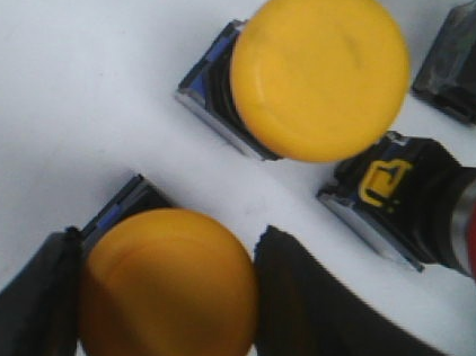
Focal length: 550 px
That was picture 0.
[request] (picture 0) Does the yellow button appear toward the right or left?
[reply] Right
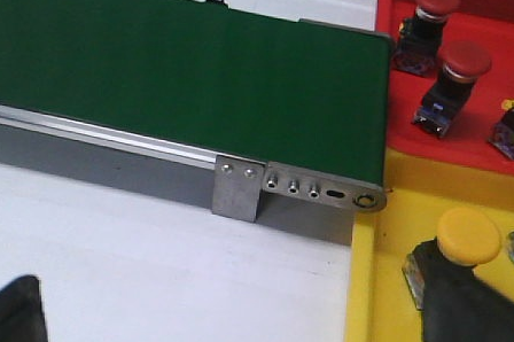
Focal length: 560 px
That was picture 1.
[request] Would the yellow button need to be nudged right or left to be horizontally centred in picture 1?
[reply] Left
